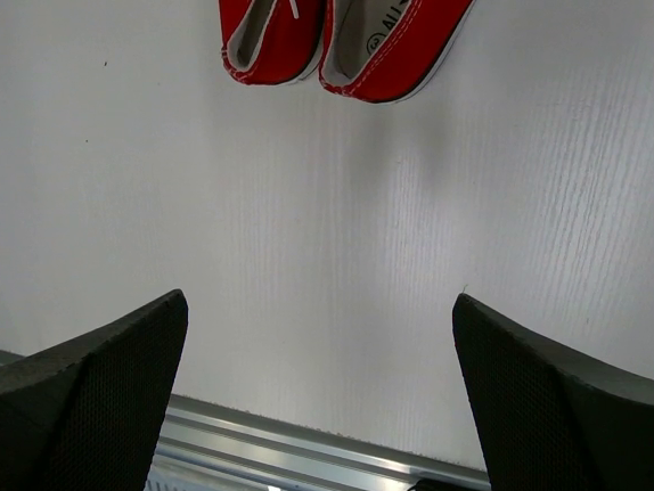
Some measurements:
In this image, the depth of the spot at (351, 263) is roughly 0.316 metres.
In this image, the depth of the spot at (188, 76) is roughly 0.306 metres.
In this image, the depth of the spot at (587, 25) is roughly 0.231 metres.
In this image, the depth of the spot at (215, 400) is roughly 0.400 metres.
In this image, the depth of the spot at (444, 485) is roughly 0.354 metres.
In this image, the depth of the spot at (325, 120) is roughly 0.288 metres.
